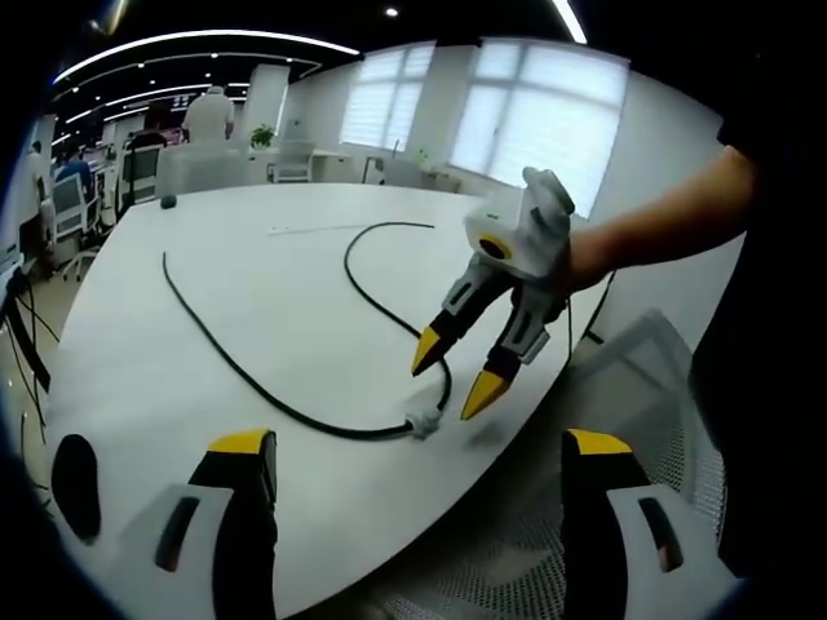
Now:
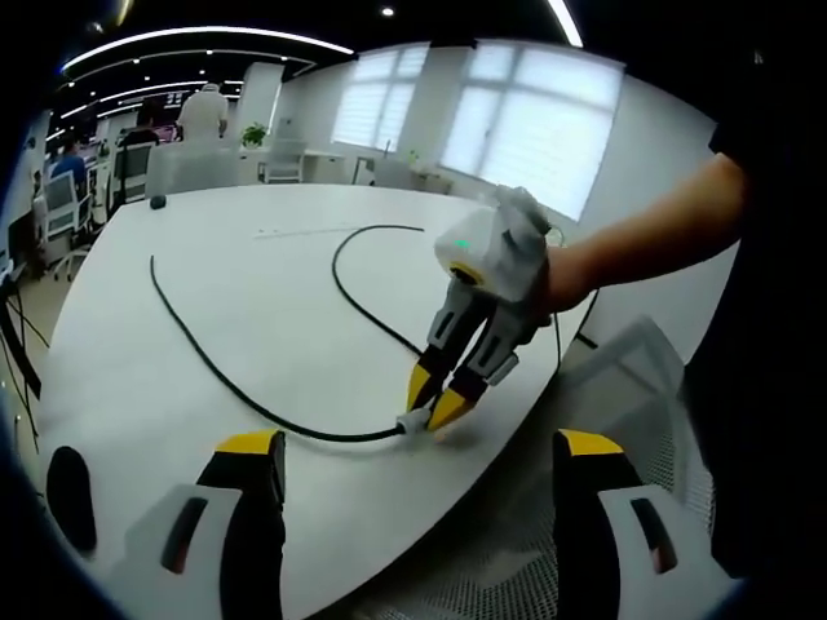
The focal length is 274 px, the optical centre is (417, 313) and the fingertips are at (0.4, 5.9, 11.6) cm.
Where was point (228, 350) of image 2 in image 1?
[243, 344]
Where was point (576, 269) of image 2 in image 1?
[596, 249]
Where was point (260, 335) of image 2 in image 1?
[274, 328]
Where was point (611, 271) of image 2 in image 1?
[629, 253]
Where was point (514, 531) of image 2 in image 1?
[522, 525]
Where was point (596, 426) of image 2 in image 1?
[604, 424]
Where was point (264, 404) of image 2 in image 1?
[276, 395]
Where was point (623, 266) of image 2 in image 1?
[639, 249]
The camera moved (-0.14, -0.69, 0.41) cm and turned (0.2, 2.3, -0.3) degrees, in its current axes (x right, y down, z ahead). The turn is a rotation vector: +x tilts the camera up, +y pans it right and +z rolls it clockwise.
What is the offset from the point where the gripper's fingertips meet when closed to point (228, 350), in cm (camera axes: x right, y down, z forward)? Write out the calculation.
Same point in image 1: (243, 344)
Lens distortion: too large to triangulate
Estimated depth ~ 25.4 cm
Right of the camera ~ -21.5 cm
Down from the camera ~ 4.2 cm
Offset = (right, down, depth) - fingertips = (-21.5, 4.2, 25.4) - (0.4, 5.9, 11.6) = (-21.9, -1.7, 13.8) cm
Between the fingers? no
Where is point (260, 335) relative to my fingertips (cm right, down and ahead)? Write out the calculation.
Same point in image 1: (274, 328)
Lens distortion: too large to triangulate
Estimated depth ~ 29.2 cm
Right of the camera ~ -19.1 cm
Down from the camera ~ 2.6 cm
Offset = (right, down, depth) - fingertips = (-19.1, 2.6, 29.2) - (0.4, 5.9, 11.6) = (-19.5, -3.3, 17.6) cm
Between the fingers? no
